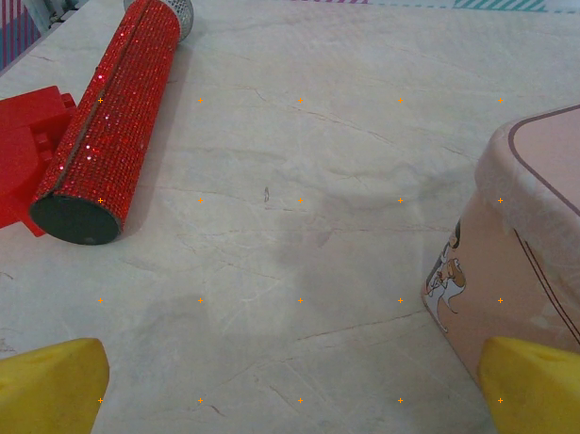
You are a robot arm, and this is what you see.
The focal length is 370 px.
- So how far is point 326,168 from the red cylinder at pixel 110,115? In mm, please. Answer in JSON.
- {"value_mm": 118}
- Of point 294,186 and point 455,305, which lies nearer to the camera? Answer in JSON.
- {"value": "point 455,305"}
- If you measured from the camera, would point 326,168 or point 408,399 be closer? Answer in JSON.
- {"value": "point 408,399"}
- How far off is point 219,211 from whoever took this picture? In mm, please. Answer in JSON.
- {"value_mm": 195}
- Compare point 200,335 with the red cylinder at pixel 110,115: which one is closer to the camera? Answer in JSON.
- {"value": "point 200,335"}
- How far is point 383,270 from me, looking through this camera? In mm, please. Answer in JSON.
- {"value_mm": 172}
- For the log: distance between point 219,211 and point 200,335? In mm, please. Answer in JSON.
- {"value_mm": 67}
